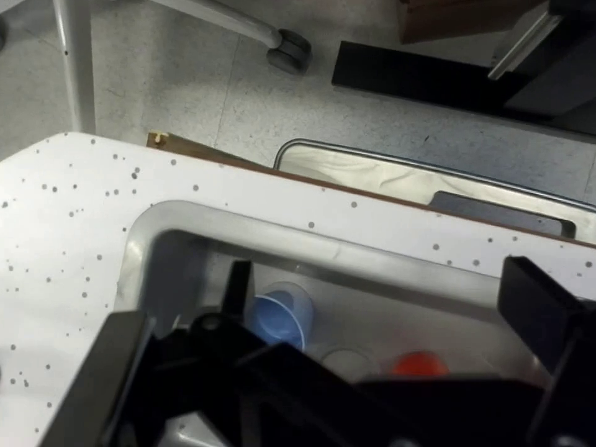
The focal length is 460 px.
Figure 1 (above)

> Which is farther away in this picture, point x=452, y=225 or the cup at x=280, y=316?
The cup at x=280, y=316
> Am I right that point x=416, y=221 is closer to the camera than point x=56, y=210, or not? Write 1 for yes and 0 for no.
1
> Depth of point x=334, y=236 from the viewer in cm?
21.8 cm
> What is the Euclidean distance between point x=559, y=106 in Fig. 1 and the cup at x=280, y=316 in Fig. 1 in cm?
58.1 cm
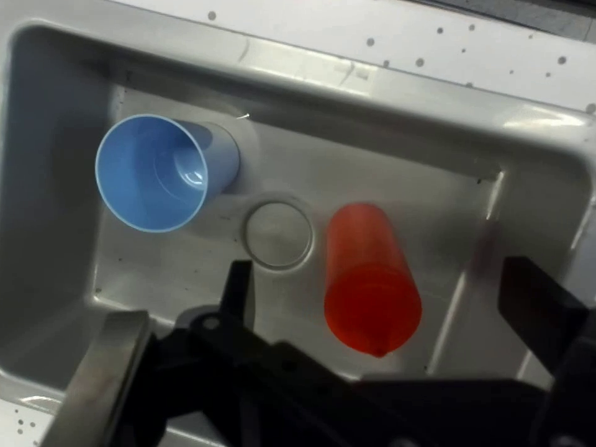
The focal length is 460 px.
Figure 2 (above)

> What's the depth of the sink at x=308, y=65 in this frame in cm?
16.5 cm
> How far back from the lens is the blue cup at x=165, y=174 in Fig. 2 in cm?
22.4 cm
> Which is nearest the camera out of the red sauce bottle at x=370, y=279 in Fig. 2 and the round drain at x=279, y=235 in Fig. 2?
The red sauce bottle
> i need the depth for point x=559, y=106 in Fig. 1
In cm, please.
62.9 cm
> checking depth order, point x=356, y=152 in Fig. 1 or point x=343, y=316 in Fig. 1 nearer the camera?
Point x=343, y=316 in Fig. 1
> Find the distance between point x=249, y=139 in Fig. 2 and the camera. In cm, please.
23.8 cm
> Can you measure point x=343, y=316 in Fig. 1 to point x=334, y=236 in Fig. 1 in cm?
8.3 cm
